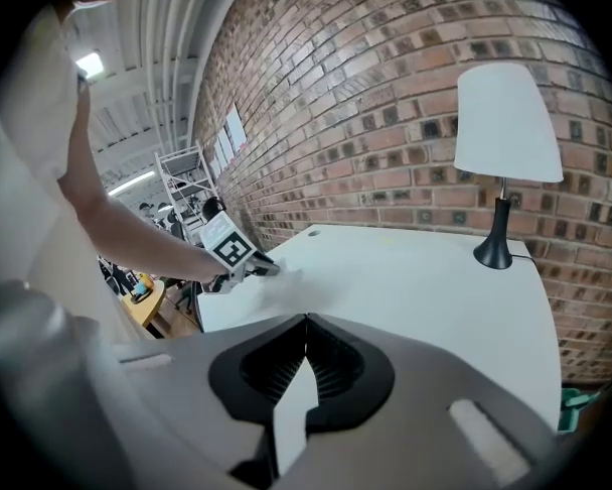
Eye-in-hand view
- What's the z-distance of point <376, 297> from the camera? (in millimeters) A rough figure will do.
- The image puts point <376, 297> at a depth of 262 mm.
- How far away does point <381, 283> sit from the point where this was shot? (in millimeters) A rough figure will do.
- Point <381, 283> appears at a camera distance of 288 mm.
- Say whether point <281, 187> sits closer to the lens than point <329, 284> does. (Y/N)
- N
- Of point <426, 308> and point <245, 188>, which is a longer way from the camera?
- Comparing point <426, 308> with point <245, 188>, the object at greater depth is point <245, 188>.
- Tell me the distance from the viewpoint to point <279, 221>. (in millimeters) A rough figure will do.
- The camera is separated from point <279, 221> by 1033 mm.
